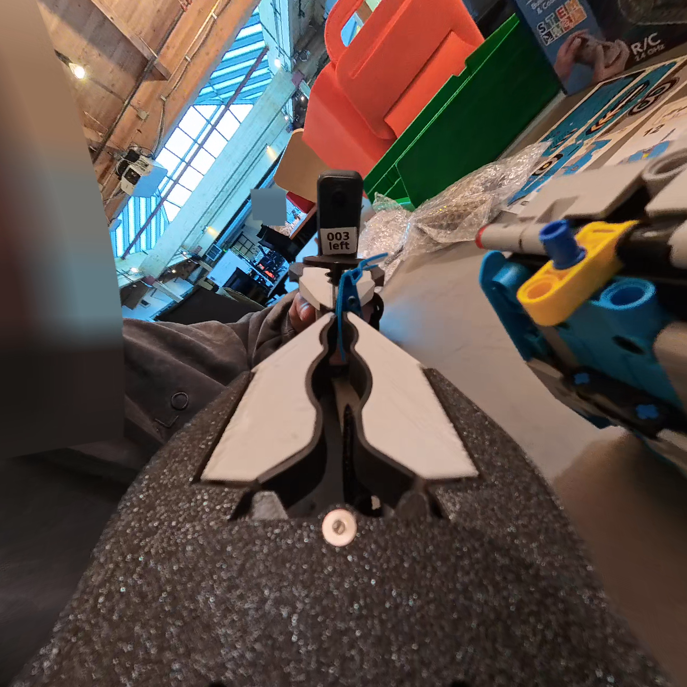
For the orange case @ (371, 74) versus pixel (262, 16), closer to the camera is the orange case @ (371, 74).
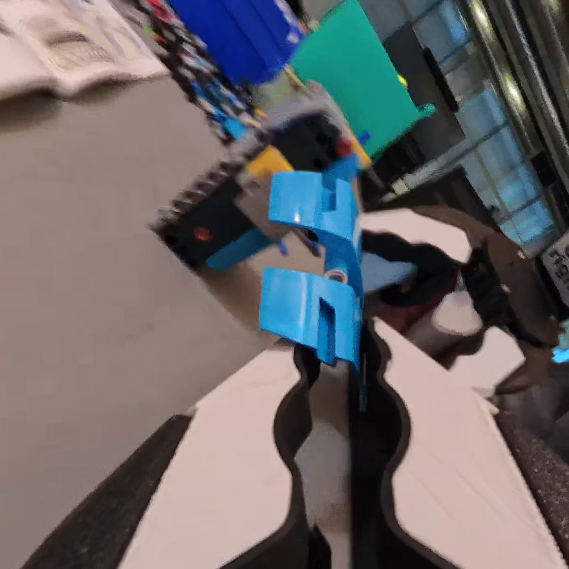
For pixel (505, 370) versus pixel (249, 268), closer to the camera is pixel (505, 370).
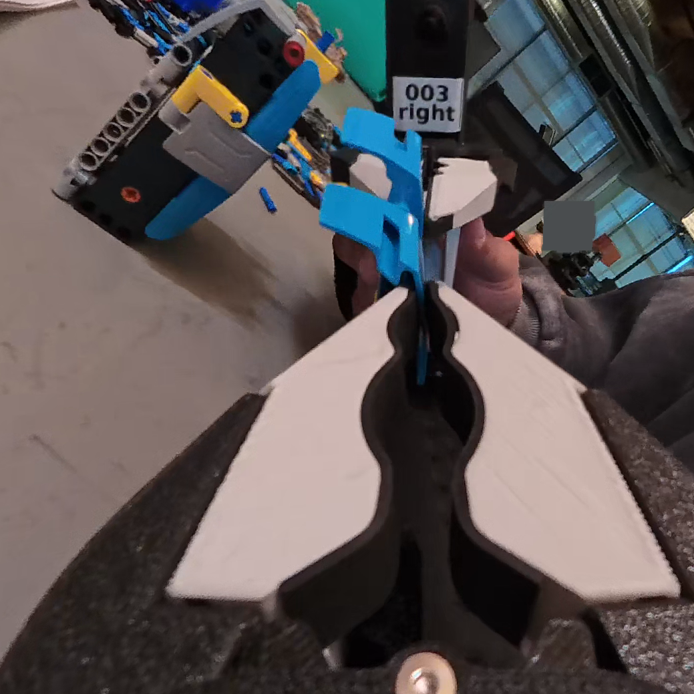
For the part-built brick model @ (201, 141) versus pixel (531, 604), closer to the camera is pixel (531, 604).
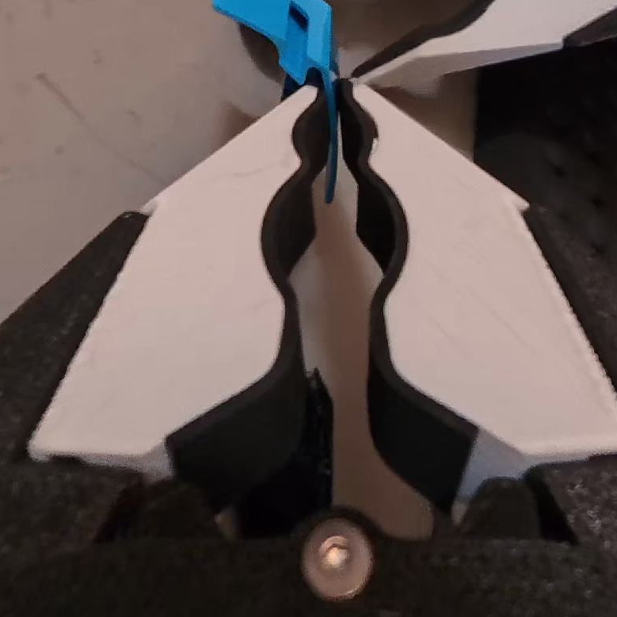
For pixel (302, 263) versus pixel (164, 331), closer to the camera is pixel (164, 331).
